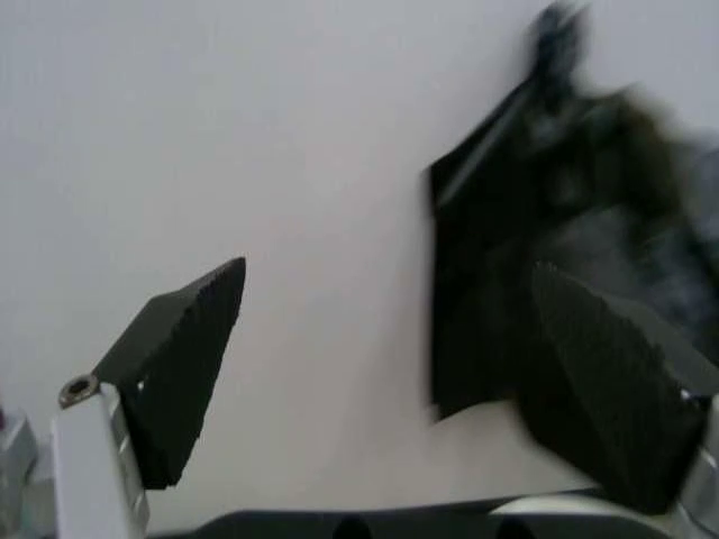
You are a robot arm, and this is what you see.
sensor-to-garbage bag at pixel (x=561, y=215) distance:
0.47 m
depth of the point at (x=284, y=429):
0.52 m
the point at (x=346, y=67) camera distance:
0.44 m
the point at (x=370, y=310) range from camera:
0.50 m
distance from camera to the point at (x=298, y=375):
0.51 m
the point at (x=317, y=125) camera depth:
0.45 m
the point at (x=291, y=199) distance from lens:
0.46 m
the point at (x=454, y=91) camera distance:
0.46 m
